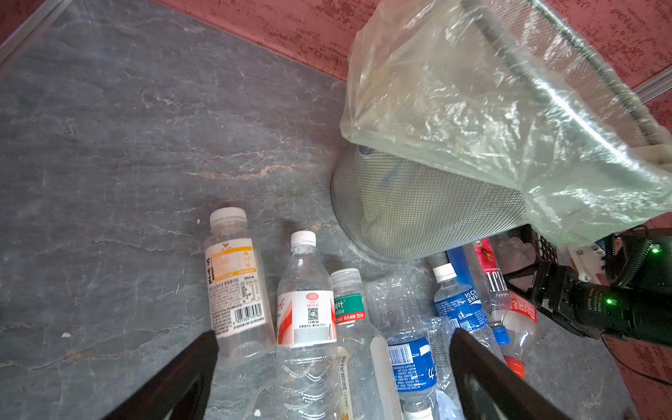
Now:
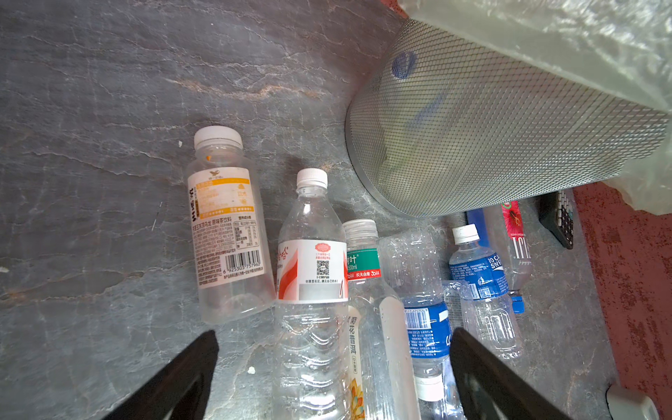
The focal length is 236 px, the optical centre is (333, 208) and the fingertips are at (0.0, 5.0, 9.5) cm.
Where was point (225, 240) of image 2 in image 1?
[234, 297]
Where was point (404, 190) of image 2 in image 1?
[384, 239]
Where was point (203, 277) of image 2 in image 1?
[217, 328]
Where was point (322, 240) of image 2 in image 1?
[312, 291]
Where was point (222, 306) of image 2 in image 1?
[232, 354]
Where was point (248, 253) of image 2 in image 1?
[252, 306]
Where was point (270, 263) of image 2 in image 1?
[270, 313]
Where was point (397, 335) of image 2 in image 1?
[383, 371]
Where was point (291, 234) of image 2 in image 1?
[286, 287]
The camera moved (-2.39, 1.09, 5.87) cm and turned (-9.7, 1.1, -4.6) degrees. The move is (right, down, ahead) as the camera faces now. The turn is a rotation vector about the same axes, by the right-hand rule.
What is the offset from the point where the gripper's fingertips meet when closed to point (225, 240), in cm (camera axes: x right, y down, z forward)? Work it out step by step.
Same point in image 1: (234, 297)
Lens distortion: small
Corrected for the turn = (234, 297) rotated by (9.7, -1.1, 4.6) degrees = (228, 246)
Shift in y = 246 - 240 = 6 px, too small to triangulate
Depth: about 17.7 cm
Right of the camera = (x - centre x) * depth / focal length = (225 - 333) * 17.7 / 236 = -8.1 cm
Down from the camera = (y - centre y) * depth / focal length = (240 - 208) * 17.7 / 236 = 2.4 cm
Offset = (right, down, depth) - fingertips = (-8.1, 2.4, 17.7) - (0.0, 5.0, 9.5) = (-8.1, -2.6, 8.2) cm
Would the fingertips close on that exact spot? no
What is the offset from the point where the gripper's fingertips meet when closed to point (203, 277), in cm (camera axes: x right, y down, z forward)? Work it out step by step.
Same point in image 1: (217, 328)
Lens distortion: small
Corrected for the turn = (217, 328) rotated by (9.7, -1.1, 4.6) degrees = (212, 273)
Shift in x = 212 - 203 = 9 px, too small to triangulate
Depth: about 17.3 cm
Right of the camera: about -9.5 cm
Down from the camera: about 4.7 cm
Offset = (right, down, depth) - fingertips = (-9.5, 4.7, 17.3) - (0.0, 5.0, 9.5) = (-9.5, -0.3, 7.8) cm
Would the fingertips close on that exact spot? no
